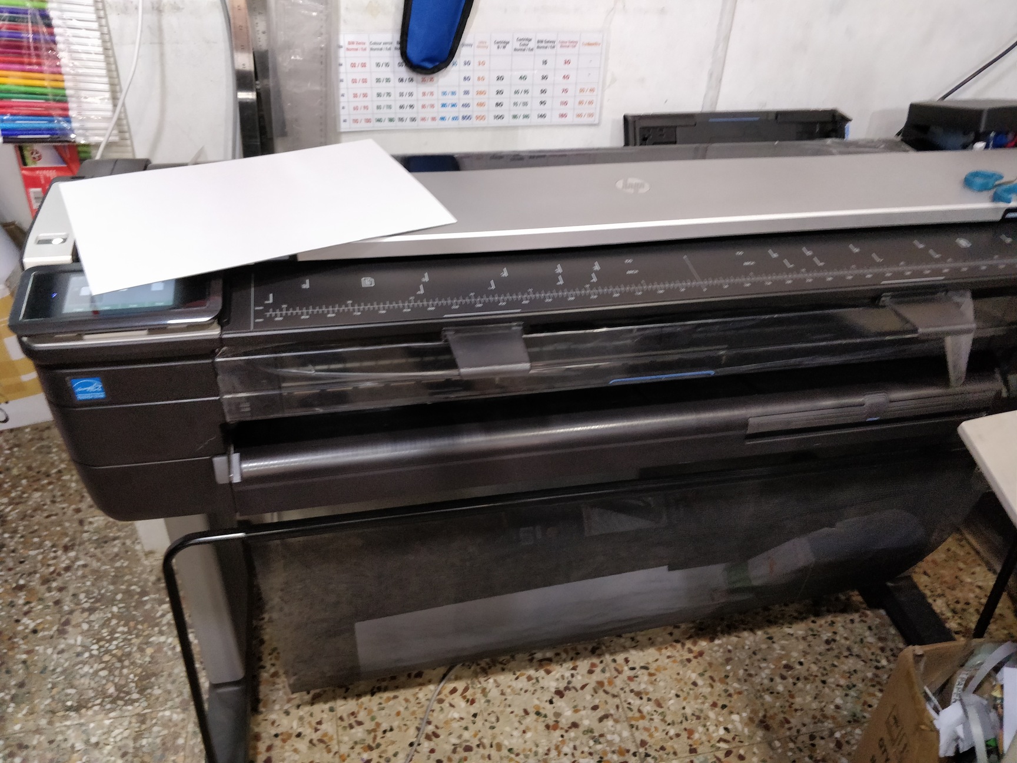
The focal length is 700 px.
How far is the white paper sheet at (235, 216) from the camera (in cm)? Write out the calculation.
Edge pixels: (74, 240), (411, 174)
Actual size: about 39.2 cm
Apparent size = sqrt((411 - 74)^2 + (240 - 174)^2) = 343 px
Distance = focal length * actual size / apparent size = 700 * 39.2 / 343 = 80.0 cm
